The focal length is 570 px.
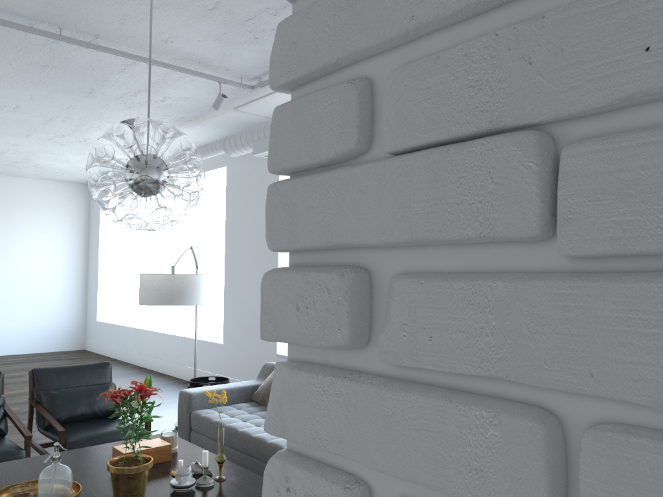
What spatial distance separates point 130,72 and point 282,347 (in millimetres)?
3269

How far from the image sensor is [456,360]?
0.35m

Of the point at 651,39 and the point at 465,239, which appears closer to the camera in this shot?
the point at 651,39

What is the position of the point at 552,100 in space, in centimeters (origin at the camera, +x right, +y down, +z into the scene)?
(12, -8, 31)

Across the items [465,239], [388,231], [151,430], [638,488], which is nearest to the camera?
[638,488]

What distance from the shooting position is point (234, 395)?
4760 mm

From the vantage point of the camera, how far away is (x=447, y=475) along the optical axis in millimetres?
349

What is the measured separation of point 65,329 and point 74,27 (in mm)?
8162

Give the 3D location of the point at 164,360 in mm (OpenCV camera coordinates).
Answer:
(-2484, 1667, 8521)

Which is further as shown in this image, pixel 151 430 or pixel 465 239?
pixel 151 430

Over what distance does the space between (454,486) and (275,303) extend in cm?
20

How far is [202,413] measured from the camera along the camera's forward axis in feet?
14.5

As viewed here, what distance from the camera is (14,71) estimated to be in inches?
197

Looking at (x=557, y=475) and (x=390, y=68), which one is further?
(x=390, y=68)

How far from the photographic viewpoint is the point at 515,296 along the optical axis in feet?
1.06

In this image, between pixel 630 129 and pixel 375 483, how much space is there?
29 cm

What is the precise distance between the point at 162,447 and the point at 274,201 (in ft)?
10.2

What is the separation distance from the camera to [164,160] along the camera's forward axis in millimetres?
2611

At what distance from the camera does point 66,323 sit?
10.9m

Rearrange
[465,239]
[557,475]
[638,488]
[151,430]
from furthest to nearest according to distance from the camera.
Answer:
[151,430] → [465,239] → [557,475] → [638,488]

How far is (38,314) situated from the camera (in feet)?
34.9

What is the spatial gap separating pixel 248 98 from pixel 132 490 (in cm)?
402

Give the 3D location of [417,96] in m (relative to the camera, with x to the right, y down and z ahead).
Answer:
(0.06, -0.10, 0.38)
